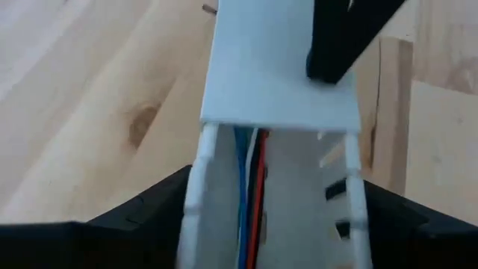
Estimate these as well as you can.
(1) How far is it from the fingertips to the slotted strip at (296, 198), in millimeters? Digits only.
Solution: 17
